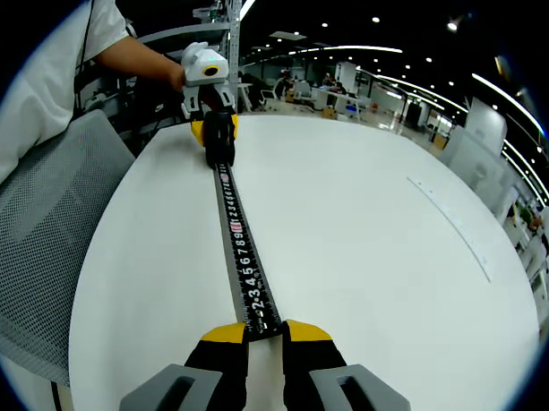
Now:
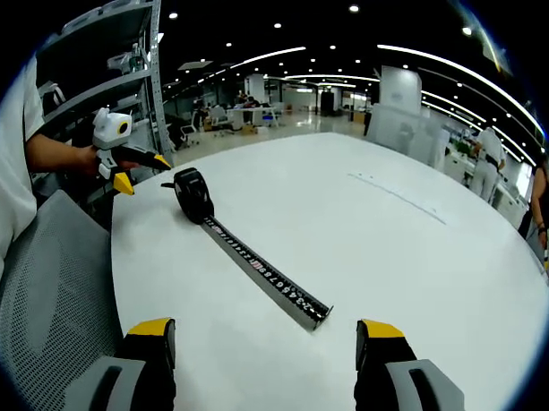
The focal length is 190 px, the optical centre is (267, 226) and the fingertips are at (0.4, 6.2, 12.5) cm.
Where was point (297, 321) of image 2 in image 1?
[237, 316]
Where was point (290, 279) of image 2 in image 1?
[260, 261]
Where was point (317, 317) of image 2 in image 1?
[259, 328]
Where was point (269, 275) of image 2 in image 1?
[241, 244]
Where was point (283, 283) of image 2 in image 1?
[250, 261]
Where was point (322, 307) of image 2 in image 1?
[274, 317]
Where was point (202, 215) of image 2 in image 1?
[219, 160]
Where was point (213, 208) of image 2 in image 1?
[234, 156]
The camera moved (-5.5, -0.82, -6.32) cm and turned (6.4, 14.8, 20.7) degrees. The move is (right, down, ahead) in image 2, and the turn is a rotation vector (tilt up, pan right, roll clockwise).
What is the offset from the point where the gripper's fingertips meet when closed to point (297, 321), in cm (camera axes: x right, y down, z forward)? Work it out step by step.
Match in image 1: (237, 316)
Lens distortion: small
Corrected for the turn = (237, 316) rotated by (-6.4, -14.8, -20.7) degrees = (224, 364)
Shift in x = 224 − 297 = -73 px
Pixels from centre = 224 − 267 = -43 px
Depth = (focal length × move right − pixels from centre × move ahead) / shift = (190 × (-5.5) − (-43) × (-6.32)) / (-73) = (-1045 − 271.76) / (-73) = -1316.76 / (-73) = 18.0 cm
Right of the camera ≈ 3.2 cm
Down from the camera ≈ 9.9 cm
Offset = (right, down, depth) − fingertips = (3.2, 9.9, 18.0) − (0.4, 6.2, 12.5) = (2.8, 3.7, 5.5) cm
Between the fingers? no
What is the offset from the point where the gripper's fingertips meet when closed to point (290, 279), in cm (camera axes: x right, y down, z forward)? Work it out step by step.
Match in image 1: (260, 261)
Lens distortion: small
Corrected for the turn = (260, 261) rotated by (-6.4, -14.8, -20.7) degrees = (227, 294)
Shift in x = 227 − 290 = -63 px
Pixels from centre = 227 − 267 = -40 px
Depth = (focal length × move right − pixels from centre × move ahead) / shift = (190 × (-5.5) − (-40) × (-6.32)) / (-63) = (-1045 − 252.8) / (-63) = -1297.8 / (-63) = 20.6 cm
Right of the camera ≈ 2.6 cm
Down from the camera ≈ 5.9 cm
Offset = (right, down, depth) − fingertips = (2.6, 5.9, 20.6) − (0.4, 6.2, 12.5) = (2.2, -0.3, 8.1) cm
Between the fingers? no
